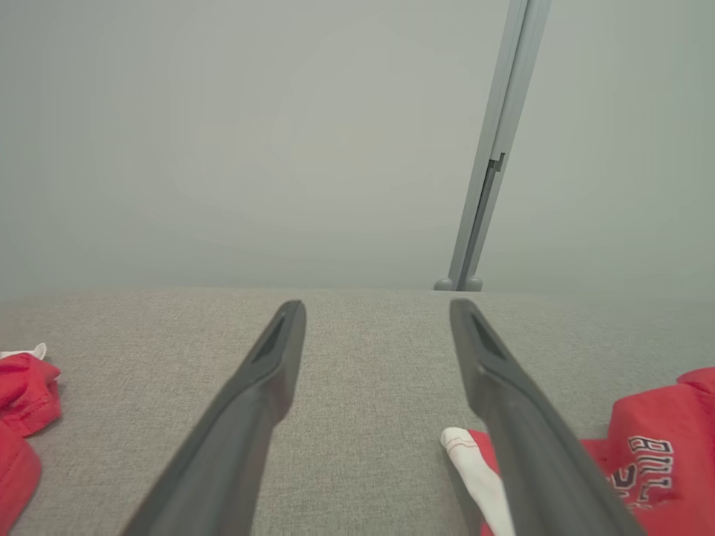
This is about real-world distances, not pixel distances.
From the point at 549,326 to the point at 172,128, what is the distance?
0.618 meters

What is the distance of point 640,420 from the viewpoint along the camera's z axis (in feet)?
0.625

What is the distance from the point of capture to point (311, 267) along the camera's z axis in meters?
0.736

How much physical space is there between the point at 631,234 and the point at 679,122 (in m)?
0.239

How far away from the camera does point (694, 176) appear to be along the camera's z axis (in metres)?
0.719

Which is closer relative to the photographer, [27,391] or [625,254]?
[27,391]

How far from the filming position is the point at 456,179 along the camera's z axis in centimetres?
68.6

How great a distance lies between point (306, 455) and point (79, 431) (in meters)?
0.149

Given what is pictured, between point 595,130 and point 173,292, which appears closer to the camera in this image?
point 173,292

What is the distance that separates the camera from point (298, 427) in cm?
24.8

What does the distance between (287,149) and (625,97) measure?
0.626 m

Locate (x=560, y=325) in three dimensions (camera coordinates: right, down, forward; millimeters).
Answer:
(231, 65, 394)

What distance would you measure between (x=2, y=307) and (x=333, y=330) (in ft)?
1.146

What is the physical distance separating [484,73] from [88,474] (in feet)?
2.306

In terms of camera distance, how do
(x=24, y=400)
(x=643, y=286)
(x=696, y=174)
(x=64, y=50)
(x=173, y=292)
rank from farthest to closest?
1. (x=643, y=286)
2. (x=696, y=174)
3. (x=64, y=50)
4. (x=173, y=292)
5. (x=24, y=400)

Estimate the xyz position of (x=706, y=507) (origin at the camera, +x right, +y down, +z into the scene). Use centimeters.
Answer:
(16.2, 11.1, 14.5)

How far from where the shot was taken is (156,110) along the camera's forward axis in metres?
0.590

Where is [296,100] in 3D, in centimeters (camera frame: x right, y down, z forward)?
(-9.6, -26.8, 60.3)

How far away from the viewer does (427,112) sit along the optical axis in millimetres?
628

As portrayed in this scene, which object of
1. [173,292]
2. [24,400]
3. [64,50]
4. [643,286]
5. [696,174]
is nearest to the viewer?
[24,400]

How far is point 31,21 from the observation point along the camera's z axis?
1.705 feet

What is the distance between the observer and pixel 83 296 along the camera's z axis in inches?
16.15

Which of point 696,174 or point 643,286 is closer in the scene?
point 696,174
